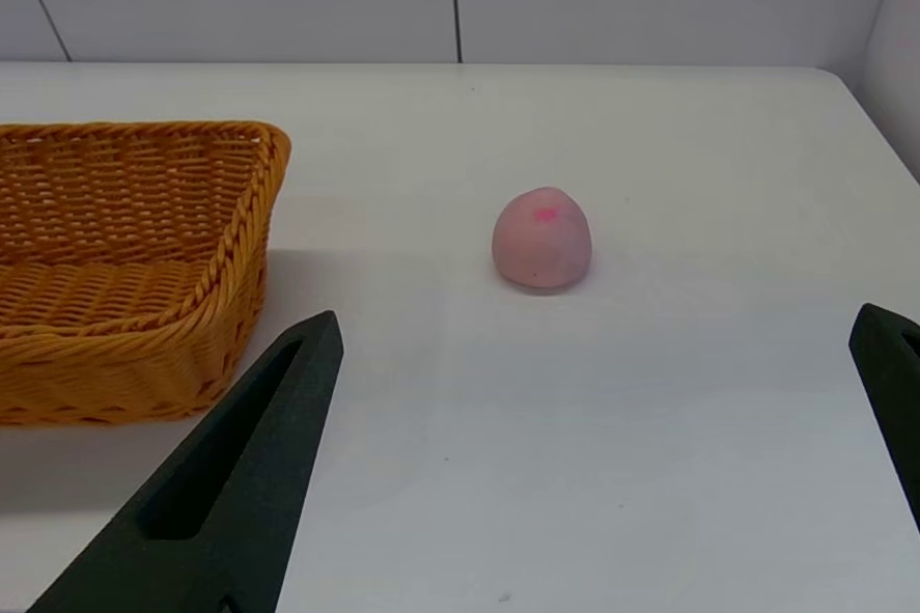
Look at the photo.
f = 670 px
How wide should I open the fingers to get around the peach? Tell me briefly.
About 5.8 cm.

I'd like the distance from the camera to the peach. Tell me briefly.
About 37.4 cm.

Next, the distance between the peach at column 541, row 237 and the basket at column 64, row 280. Tell me briefly.
Looks like 28.6 cm.

